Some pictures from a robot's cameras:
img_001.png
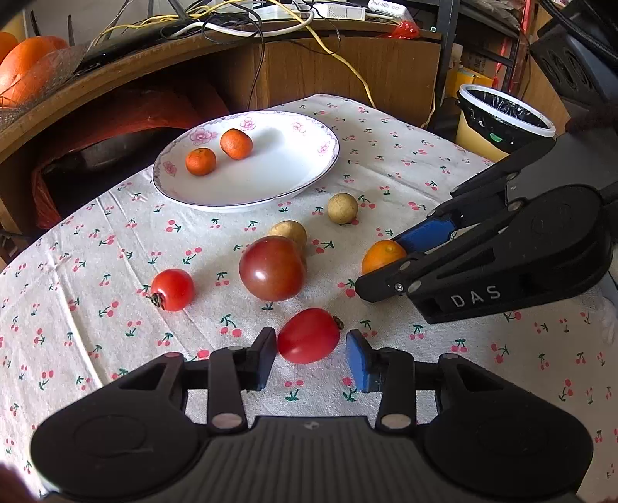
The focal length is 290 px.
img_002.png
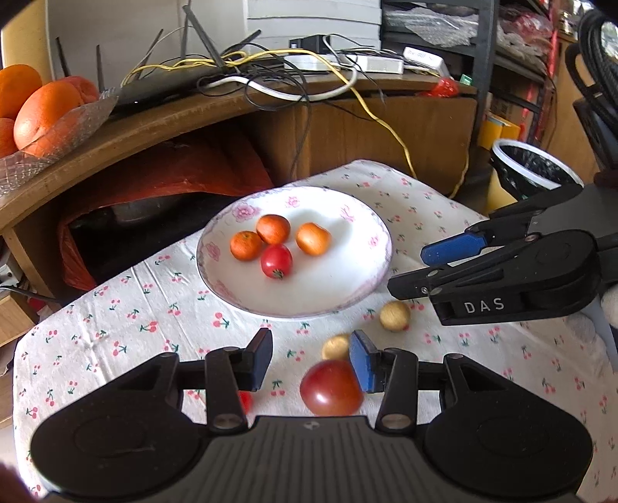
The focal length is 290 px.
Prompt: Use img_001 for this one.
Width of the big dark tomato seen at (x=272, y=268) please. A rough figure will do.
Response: 4 cm

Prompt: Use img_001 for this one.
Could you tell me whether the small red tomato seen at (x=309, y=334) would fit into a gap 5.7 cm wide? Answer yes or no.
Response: yes

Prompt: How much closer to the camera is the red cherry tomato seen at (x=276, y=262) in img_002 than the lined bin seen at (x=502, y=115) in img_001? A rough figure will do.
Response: 18 cm

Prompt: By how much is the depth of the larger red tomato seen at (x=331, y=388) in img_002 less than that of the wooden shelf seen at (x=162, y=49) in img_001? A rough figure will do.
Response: 6 cm

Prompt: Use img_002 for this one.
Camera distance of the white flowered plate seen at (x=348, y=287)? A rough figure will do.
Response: 25 cm

